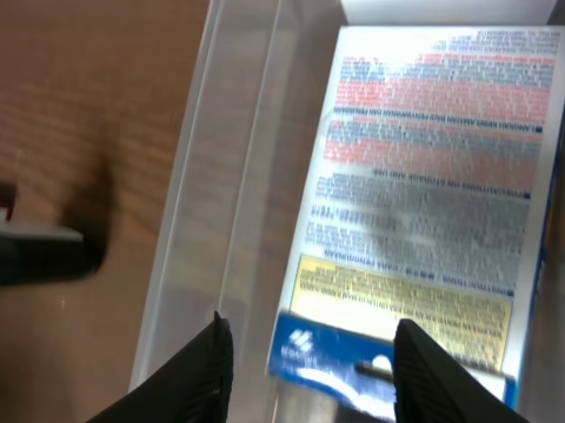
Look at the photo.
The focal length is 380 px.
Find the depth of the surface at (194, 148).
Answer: 0.246 m
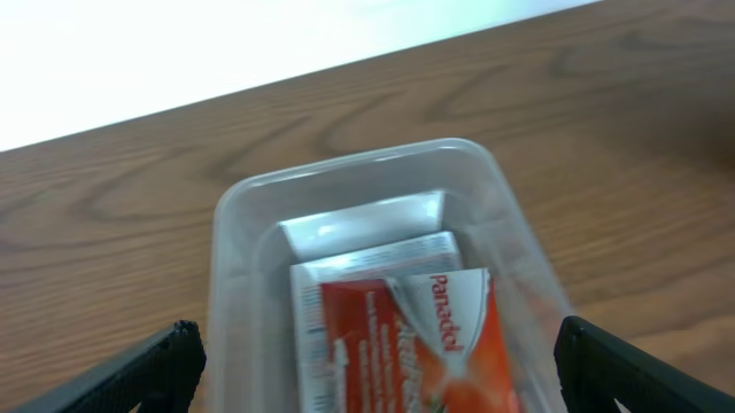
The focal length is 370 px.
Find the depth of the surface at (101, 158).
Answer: 0.339 m
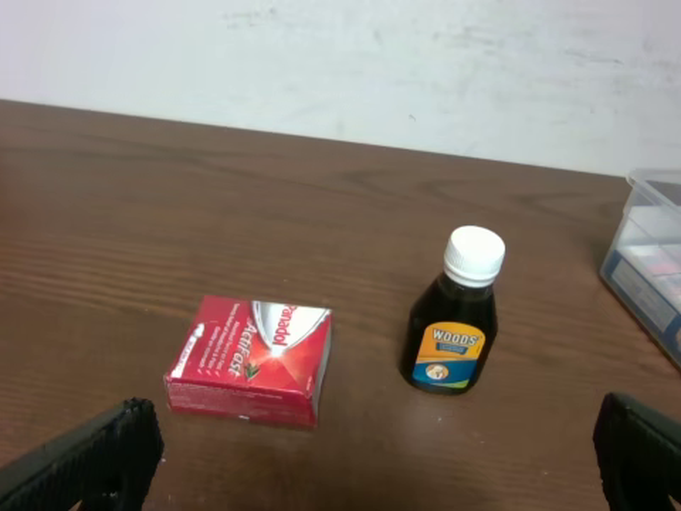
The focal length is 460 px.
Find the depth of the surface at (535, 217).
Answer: 0.486 m
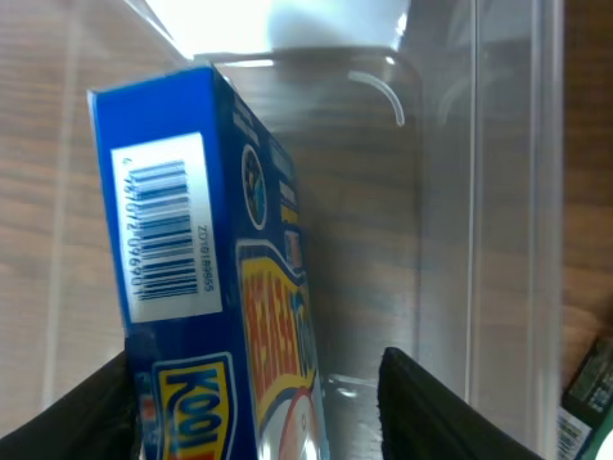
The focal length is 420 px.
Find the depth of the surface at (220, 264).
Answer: 0.070 m
